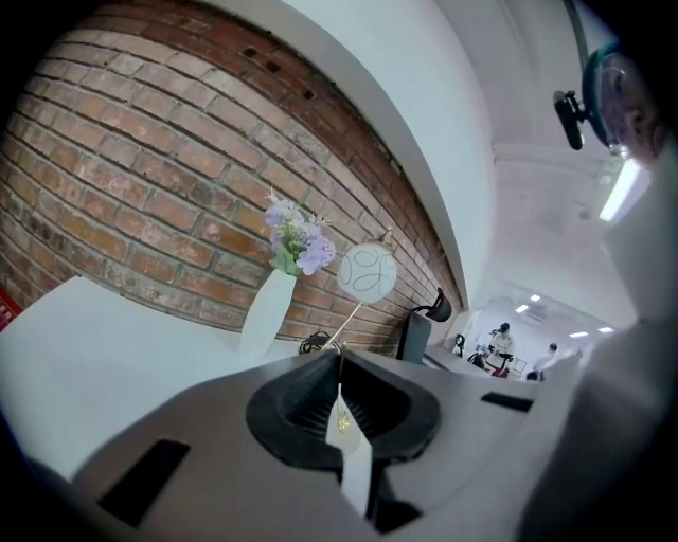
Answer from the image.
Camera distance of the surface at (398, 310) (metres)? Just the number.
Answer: 0.851
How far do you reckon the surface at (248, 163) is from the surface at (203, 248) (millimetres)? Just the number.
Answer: 206
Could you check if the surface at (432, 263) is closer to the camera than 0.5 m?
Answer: Nope
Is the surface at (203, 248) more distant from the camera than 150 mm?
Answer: Yep
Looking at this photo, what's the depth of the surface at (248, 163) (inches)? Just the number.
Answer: 11.0
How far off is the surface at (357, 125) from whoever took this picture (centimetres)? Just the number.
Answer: 38.4
